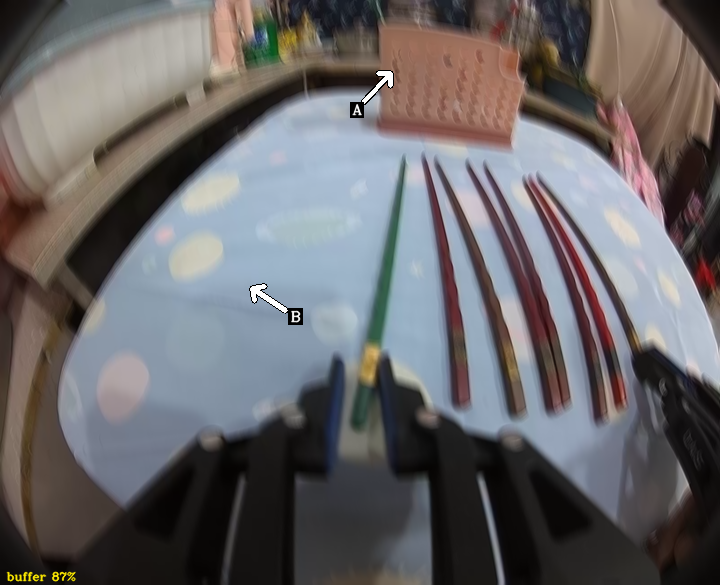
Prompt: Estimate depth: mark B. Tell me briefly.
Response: Roughly 16 centimetres.

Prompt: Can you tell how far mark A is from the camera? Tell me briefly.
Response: Approximately 24 centimetres.

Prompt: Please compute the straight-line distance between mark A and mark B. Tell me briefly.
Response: Close to 28 centimetres.

